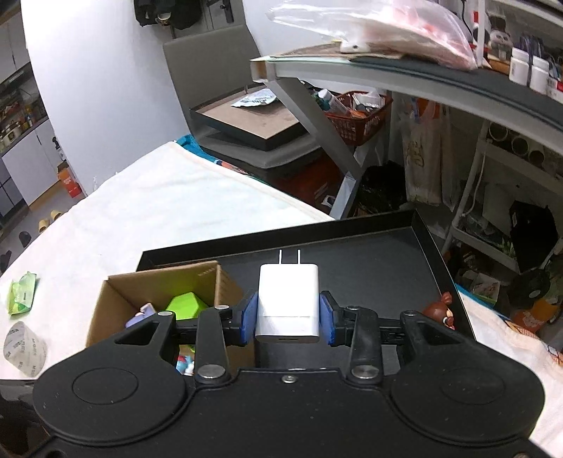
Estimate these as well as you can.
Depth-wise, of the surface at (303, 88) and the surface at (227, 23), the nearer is the surface at (303, 88).
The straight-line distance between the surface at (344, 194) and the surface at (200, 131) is 50.6 centimetres.
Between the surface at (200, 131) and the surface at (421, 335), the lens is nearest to the surface at (421, 335).
